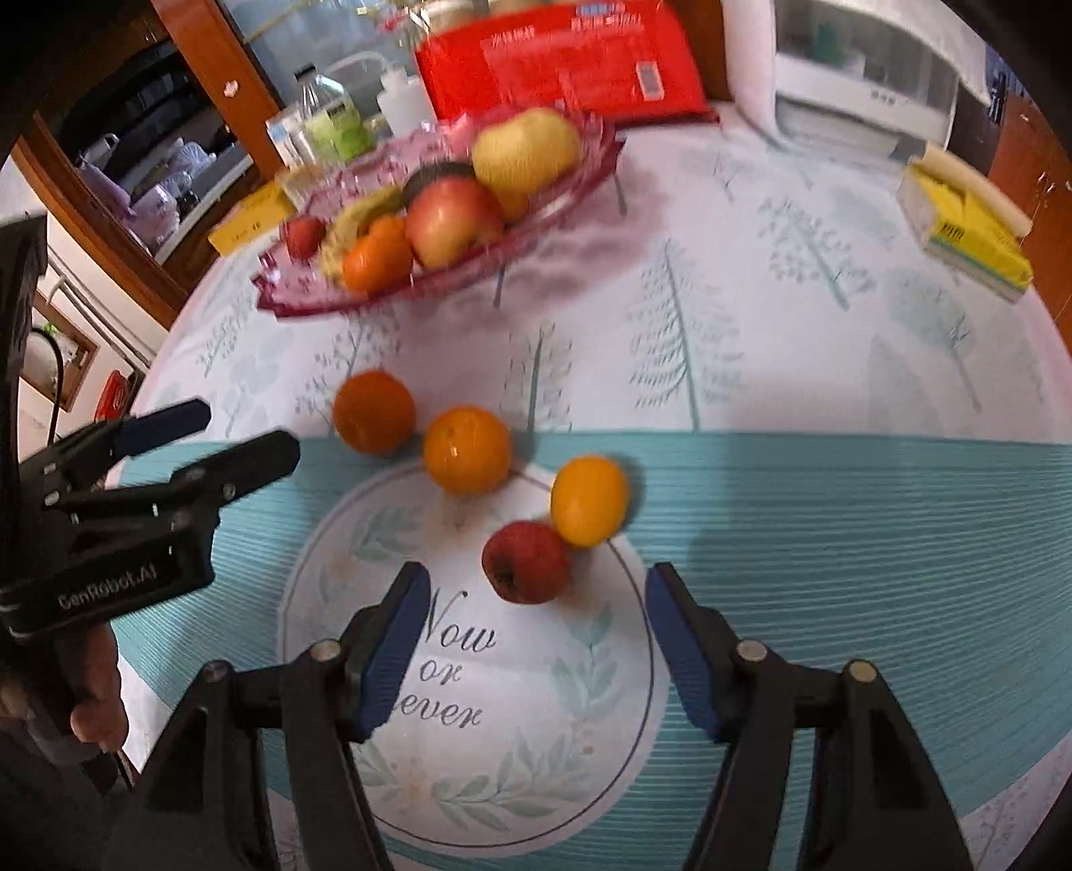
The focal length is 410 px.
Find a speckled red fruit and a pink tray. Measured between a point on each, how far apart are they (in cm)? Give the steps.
Speckled red fruit: pixel (526, 557), depth: about 14.6 cm
Pink tray: pixel (292, 289), depth: about 22.9 cm
Gap in the image plane: about 22.7 cm
Depth gap = 22.9 - 14.6 = 8.3 cm
Total distance = sqrt(gap in the image plane^2 + depth gap^2) = sqrt(22.7^2 + 8.3^2) = 24.2 cm
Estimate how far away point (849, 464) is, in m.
0.156
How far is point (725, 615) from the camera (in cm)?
14.7
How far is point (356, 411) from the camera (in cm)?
18.2
